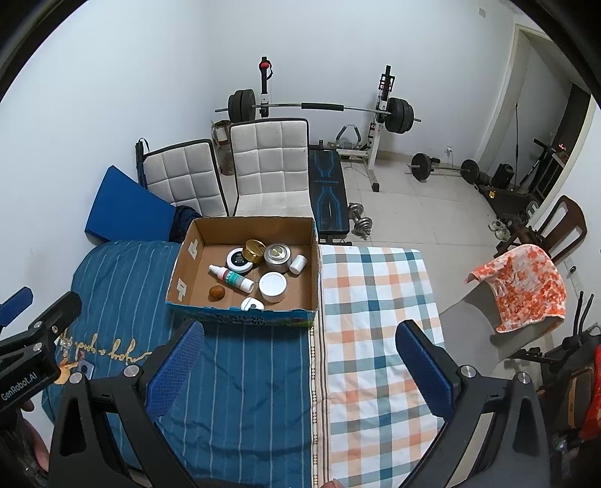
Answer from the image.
The dumbbell at <360, 224> — depth? Answer: around 1.64 m
